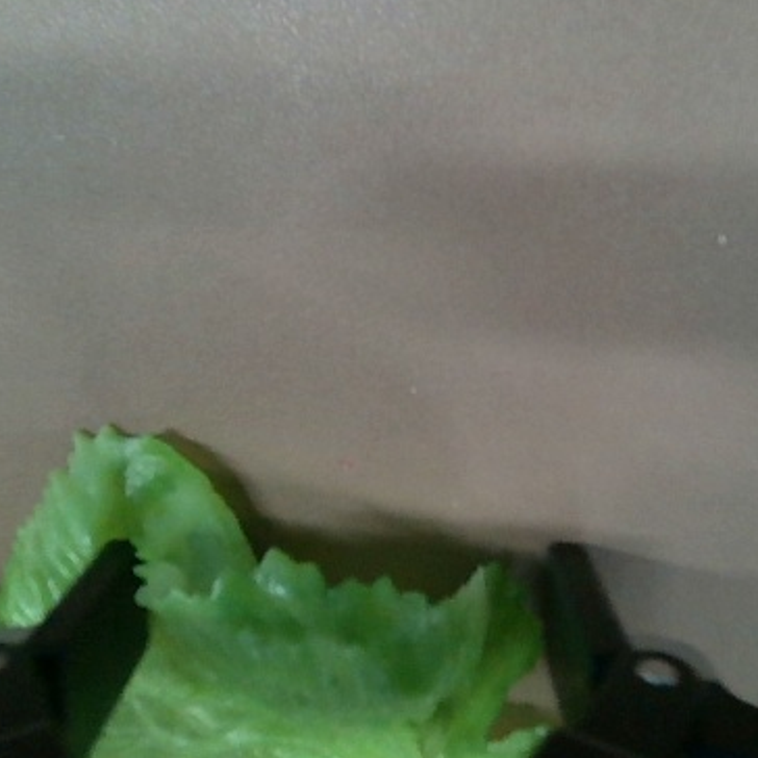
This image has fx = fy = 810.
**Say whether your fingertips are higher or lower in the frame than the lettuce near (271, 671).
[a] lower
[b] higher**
b

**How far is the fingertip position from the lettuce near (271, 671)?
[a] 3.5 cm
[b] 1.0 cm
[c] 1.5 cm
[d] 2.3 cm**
a

